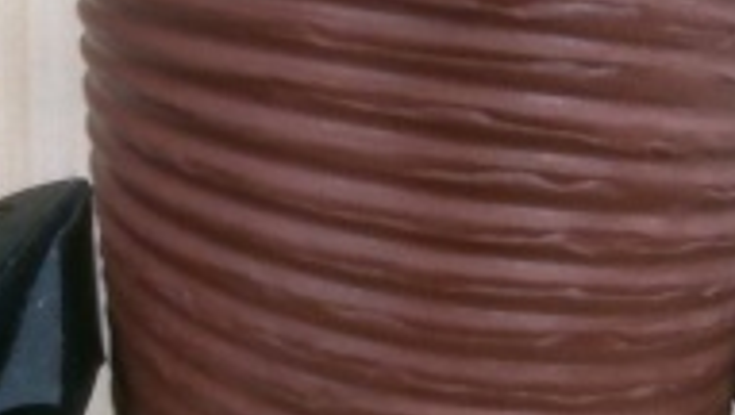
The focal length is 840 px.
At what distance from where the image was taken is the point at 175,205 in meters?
0.061

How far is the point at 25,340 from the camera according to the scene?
0.228 feet

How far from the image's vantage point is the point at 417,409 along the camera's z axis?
0.059m

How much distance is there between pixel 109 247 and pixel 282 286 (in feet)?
0.061

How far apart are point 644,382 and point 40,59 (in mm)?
196

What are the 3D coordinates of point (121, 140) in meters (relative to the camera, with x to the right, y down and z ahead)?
(-0.019, -0.005, 0.065)

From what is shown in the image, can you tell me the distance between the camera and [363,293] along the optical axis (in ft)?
0.188

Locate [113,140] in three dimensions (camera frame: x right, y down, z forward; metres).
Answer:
(-0.020, -0.005, 0.066)

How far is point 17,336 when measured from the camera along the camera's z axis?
6.9cm

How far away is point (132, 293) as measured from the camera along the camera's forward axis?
6.7 centimetres

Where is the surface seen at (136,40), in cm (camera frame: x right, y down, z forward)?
(-1.7, -1.2, 6.0)

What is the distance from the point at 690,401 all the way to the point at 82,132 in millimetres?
176

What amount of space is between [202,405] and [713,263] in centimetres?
4.0

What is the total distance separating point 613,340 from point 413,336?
15 millimetres

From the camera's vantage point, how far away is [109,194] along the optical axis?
6.7 cm

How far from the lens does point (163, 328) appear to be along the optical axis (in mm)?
65

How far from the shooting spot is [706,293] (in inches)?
2.56
